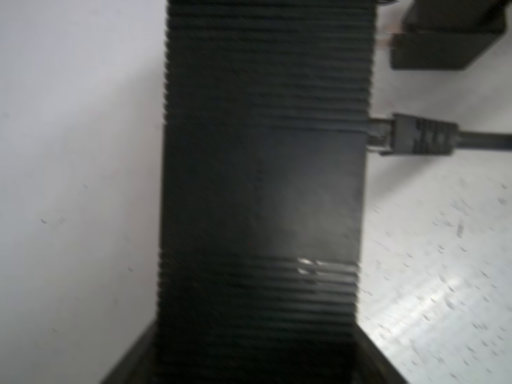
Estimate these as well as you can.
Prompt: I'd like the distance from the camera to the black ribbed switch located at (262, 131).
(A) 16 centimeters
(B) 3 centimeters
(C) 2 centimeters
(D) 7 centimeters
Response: (D) 7 centimeters

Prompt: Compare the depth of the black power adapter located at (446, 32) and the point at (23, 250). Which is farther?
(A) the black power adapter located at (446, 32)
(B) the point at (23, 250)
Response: (B) the point at (23, 250)

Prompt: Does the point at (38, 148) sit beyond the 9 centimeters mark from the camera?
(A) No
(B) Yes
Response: (B) Yes

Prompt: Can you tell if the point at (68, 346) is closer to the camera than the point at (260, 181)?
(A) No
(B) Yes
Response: (A) No

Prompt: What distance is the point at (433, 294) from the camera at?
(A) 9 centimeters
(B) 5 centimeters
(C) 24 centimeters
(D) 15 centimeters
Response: (D) 15 centimeters

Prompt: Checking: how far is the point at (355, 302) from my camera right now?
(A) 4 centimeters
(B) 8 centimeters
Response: (B) 8 centimeters

